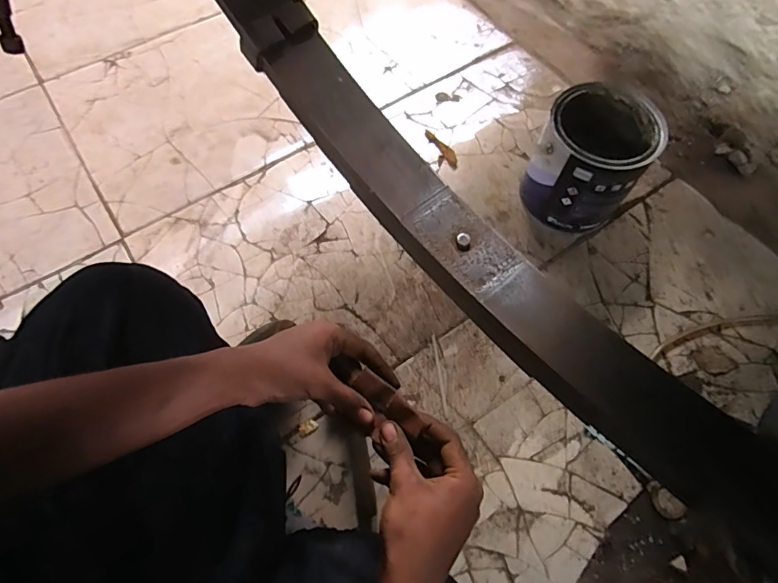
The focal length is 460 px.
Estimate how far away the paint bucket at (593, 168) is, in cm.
67.5
